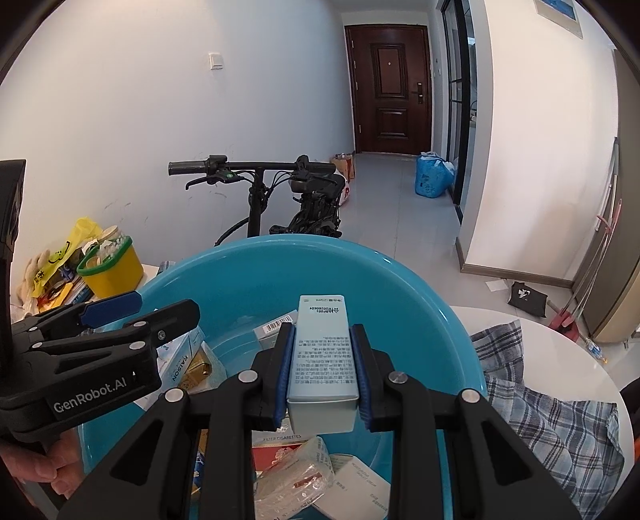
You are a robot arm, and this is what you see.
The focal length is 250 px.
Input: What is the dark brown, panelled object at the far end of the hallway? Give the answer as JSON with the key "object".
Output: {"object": "door"}
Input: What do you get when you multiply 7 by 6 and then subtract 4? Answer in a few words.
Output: 38
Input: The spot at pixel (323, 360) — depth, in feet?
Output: Around 0.3 ft
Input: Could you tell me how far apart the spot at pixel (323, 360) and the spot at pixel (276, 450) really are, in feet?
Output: Around 0.4 ft
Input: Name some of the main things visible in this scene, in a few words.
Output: Tub, boxes, handlebars, door, cloth, gripper
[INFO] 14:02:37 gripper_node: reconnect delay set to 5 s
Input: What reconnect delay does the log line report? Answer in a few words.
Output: 5 s
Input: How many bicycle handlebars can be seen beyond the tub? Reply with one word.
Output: One
